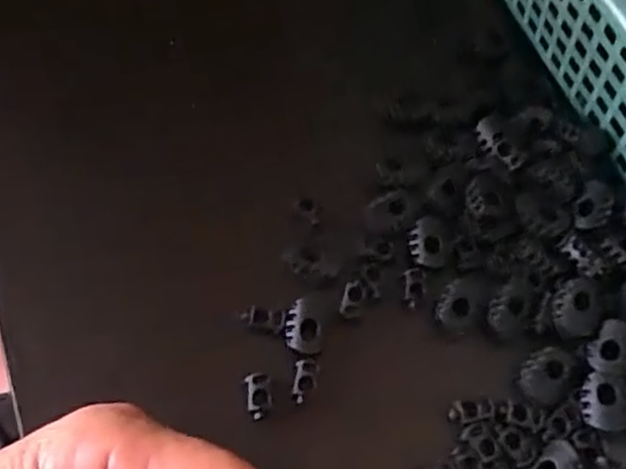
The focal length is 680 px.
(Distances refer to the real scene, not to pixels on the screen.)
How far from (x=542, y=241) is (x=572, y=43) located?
0.083 metres

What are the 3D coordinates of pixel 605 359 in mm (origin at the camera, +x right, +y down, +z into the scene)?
(107, 45, 252)

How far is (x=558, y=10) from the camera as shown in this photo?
27.1 centimetres

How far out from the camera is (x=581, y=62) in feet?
0.899

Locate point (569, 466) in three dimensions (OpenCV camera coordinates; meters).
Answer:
(0.088, 0.079, 0.241)

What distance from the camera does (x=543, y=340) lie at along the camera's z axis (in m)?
0.259

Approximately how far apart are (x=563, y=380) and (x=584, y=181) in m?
0.079

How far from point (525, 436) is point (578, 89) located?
143mm

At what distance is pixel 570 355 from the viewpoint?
25.6cm

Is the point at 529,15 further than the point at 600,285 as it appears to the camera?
Yes

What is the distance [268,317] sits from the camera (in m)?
0.261

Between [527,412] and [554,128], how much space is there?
115mm

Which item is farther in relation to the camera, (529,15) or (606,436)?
(529,15)

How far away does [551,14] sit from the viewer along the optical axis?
0.909 ft

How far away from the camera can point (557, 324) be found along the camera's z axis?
0.850 feet

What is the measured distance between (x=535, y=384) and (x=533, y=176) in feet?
0.264

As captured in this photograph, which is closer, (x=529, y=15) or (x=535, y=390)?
(x=535, y=390)

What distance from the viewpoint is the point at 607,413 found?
0.796 ft

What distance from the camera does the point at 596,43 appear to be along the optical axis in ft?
0.841

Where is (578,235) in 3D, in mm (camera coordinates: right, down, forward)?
(104, 0, 266)
